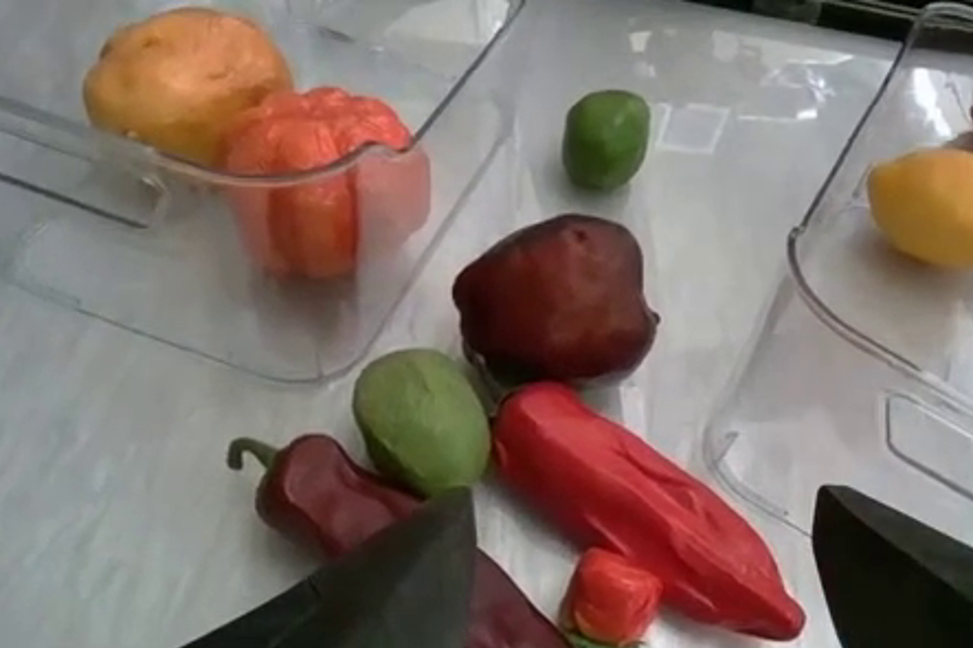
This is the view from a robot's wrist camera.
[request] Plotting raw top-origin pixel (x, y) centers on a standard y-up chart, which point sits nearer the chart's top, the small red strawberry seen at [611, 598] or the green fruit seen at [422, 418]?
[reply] the small red strawberry
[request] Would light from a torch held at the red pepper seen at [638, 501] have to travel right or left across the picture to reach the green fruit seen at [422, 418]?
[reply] left
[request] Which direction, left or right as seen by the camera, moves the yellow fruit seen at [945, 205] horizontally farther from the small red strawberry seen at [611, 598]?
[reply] right
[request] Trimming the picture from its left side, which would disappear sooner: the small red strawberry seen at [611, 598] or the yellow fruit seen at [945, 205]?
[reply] the small red strawberry
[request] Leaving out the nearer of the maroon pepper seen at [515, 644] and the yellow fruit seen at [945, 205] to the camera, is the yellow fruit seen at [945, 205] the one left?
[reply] yes
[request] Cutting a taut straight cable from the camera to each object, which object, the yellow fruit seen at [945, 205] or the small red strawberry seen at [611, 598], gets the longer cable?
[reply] the yellow fruit
